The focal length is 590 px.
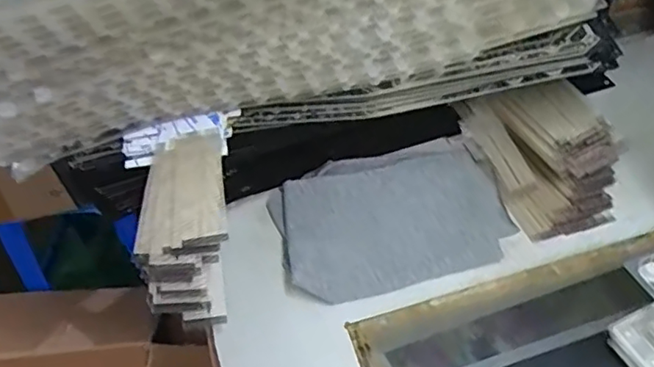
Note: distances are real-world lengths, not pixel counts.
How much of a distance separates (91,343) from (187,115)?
819mm

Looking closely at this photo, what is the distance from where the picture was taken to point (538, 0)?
1.240 ft

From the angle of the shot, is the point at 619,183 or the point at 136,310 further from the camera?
the point at 136,310

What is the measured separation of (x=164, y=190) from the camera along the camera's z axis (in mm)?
362

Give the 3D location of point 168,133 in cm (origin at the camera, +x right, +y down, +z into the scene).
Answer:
(-10.5, -3.3, 39.0)

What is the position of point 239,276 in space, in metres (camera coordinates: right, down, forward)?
(-0.057, 0.061, 0.389)

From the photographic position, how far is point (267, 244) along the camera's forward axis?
418 mm

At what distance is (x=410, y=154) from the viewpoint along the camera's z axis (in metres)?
0.47

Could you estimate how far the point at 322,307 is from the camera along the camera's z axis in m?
0.37

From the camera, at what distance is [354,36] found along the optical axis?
0.37 meters

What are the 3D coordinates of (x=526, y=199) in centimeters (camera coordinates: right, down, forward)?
(14.2, 1.1, 41.9)

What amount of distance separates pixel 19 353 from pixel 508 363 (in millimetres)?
979

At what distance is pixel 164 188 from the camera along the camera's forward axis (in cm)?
36.2

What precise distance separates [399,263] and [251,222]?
0.368 feet

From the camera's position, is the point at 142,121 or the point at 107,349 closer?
the point at 142,121

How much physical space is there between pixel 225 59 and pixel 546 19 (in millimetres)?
209

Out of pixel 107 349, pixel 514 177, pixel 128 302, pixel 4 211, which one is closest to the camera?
pixel 514 177

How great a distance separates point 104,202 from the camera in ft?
1.33

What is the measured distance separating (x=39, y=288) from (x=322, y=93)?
1.06 m

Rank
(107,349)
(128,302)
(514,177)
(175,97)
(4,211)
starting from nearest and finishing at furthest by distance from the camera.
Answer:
(175,97) < (514,177) < (4,211) < (107,349) < (128,302)

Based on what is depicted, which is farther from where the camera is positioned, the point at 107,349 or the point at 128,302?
the point at 128,302

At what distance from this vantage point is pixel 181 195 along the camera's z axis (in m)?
0.35

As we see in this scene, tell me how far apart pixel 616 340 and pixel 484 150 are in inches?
6.96
